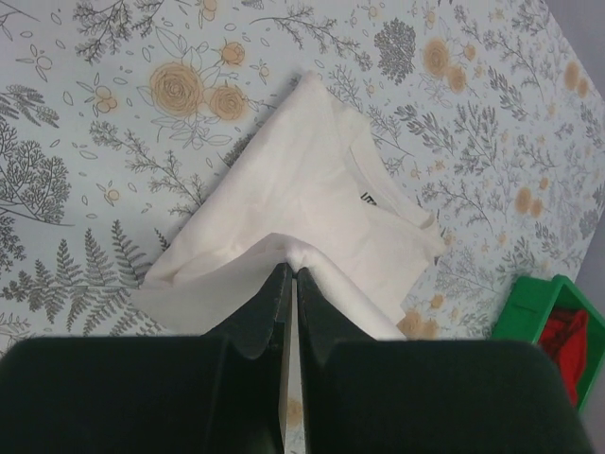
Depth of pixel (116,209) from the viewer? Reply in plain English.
Maybe 27.4 centimetres.

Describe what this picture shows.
A dark gripper reaches over a white piece of clothing spread on a botanical-print fabric, with a green container at the right edge.

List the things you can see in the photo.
There is a white cloth garment, a patterned floral fabric, a green container with something red in it, and dark gripper fingers.

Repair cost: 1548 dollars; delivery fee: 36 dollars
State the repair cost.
1548 dollars

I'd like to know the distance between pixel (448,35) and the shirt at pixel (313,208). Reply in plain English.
Around 25.5 centimetres, point to point.

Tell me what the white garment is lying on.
The white garment is lying on a pale fabric printed with flowers and leaves.

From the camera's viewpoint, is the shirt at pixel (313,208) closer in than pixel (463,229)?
yep

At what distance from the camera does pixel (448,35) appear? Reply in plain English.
Pixel (448,35) sits about 41.0 centimetres away.

